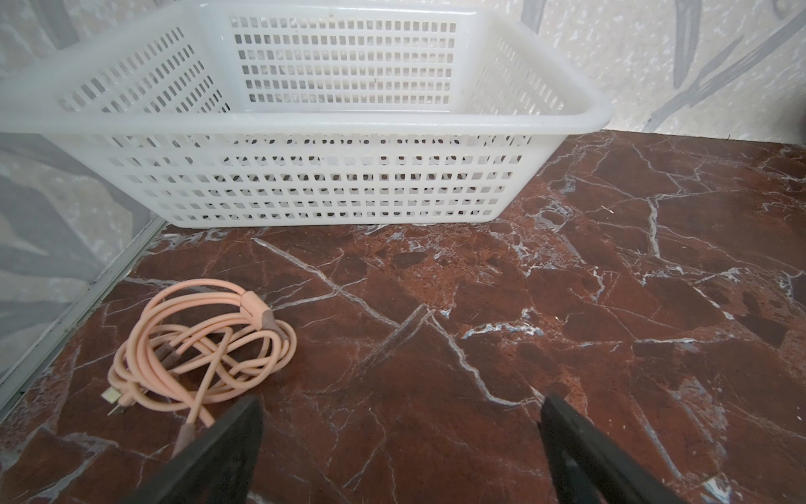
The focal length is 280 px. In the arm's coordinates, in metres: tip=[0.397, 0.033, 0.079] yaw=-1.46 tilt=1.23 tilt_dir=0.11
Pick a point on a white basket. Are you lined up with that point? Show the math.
White basket: at (404, 144)
Spot straight below the gripper: (396, 458)
Error right in the picture: about 0.003 m
Error up in the picture: about 0.129 m
Picture right, in the arm's axes = (cos(yaw), sin(yaw)) = (cos(-1.46), sin(-1.46)) = (0.111, -0.994)
Picture up, in the arm's axes = (-sin(yaw), cos(yaw)) = (0.994, 0.111)
Move = error right * picture right + error up * picture up = 0.003 * (0.111, -0.994) + 0.129 * (0.994, 0.111) = (0.129, 0.011) m
Goal = tip + move = (0.397, 0.033) + (0.129, 0.011) = (0.526, 0.044) m
Length of the move = sqrt(0.129^2 + 0.011^2) = 0.129 m
Lined up (within 0.02 m)? 0.129 >= 0.02, so no
